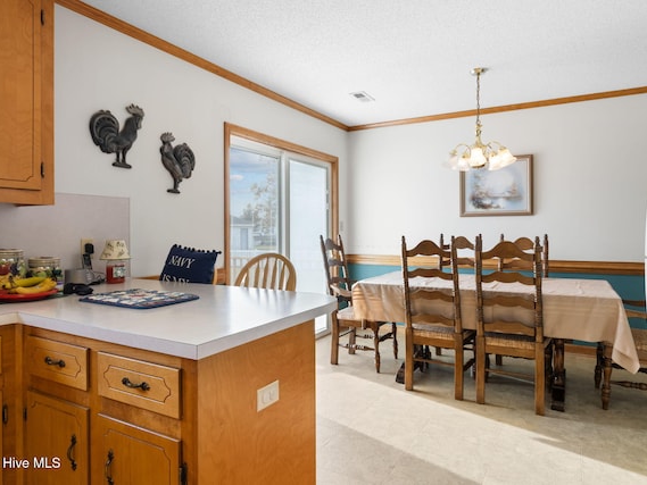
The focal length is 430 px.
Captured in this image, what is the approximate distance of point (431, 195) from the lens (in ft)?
16.1

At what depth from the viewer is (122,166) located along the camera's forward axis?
2.64 metres

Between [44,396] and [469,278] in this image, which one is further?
[469,278]

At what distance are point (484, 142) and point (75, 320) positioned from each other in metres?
4.34

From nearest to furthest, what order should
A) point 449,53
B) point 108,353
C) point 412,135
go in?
point 108,353
point 449,53
point 412,135

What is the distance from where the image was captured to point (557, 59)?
3258 millimetres

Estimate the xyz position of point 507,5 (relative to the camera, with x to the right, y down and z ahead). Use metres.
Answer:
(1.04, -1.34, 2.45)

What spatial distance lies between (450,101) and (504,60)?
41.2 inches

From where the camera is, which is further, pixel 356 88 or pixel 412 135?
pixel 412 135

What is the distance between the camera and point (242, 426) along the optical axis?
128 centimetres

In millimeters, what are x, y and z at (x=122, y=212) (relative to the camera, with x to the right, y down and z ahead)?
(-1230, -181, 2642)

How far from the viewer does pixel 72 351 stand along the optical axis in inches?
54.9

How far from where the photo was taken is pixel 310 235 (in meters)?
4.86

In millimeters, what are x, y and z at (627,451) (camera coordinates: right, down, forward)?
(1641, 1131, 2355)

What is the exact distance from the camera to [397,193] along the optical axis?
5.11 metres

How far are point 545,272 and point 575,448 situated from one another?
163 cm

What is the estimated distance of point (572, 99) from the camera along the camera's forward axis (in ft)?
13.8

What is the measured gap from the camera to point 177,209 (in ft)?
10.00

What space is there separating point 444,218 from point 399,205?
544mm

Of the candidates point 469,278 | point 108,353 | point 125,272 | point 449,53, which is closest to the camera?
point 108,353

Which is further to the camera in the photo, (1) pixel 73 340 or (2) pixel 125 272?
(2) pixel 125 272

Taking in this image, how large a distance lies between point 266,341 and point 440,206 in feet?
12.7

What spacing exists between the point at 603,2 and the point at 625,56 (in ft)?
3.32
